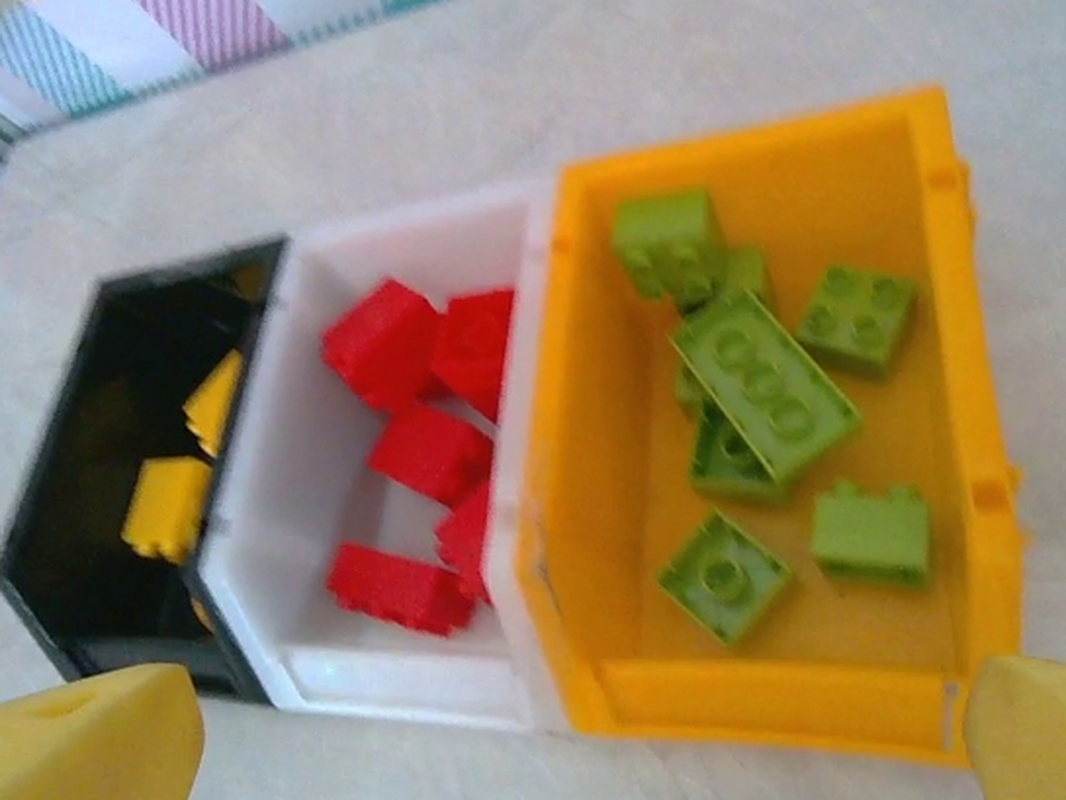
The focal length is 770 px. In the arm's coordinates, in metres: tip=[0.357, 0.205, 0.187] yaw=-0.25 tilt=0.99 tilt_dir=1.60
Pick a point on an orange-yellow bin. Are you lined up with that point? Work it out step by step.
Orange-yellow bin: pixel (773, 705)
Where the gripper would land if it went straight down: (779, 754)
Gap right in the picture ≈ 0.001 m
Gap up in the picture ≈ 0.012 m
Picture right, in the arm's axes = (cos(yaw), sin(yaw)) = (cos(-0.25), sin(-0.25)) = (0.969, -0.247)
Picture up, in the arm's axes = (-sin(yaw), cos(yaw)) = (0.247, 0.969)
Move = gap right * picture right + gap up * picture up = 0.001 * (0.969, -0.247) + 0.012 * (0.247, 0.969) = (0.004, 0.011) m
Target = tip + move = (0.357, 0.205) + (0.004, 0.011) = (0.361, 0.216) m
Length of the move = sqrt(0.004^2 + 0.011^2) = 0.012 m
Lined up (within 0.02 m)? 0.012 < 0.02, so yes
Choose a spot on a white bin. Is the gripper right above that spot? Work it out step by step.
White bin: pixel (384, 679)
Where the gripper would land if it went straight down: (779, 754)
Gap right in the picture ≈ -0.126 m
Gap up in the picture ≈ 0.027 m
Picture right, in the arm's axes = (cos(yaw), sin(yaw)) = (cos(-0.25), sin(-0.25)) = (0.969, -0.247)
Picture up, in the arm's axes = (-sin(yaw), cos(yaw)) = (0.247, 0.969)
Move = gap right * picture right + gap up * picture up = -0.126 * (0.969, -0.247) + 0.027 * (0.247, 0.969) = (-0.115, 0.057) m
Target = tip + move = (0.357, 0.205) + (-0.115, 0.057) = (0.242, 0.262) m
Length of the move = sqrt((-0.115)^2 + 0.057^2) = 0.128 m
Lined up (within 0.02 m)? 0.128 >= 0.02, so no
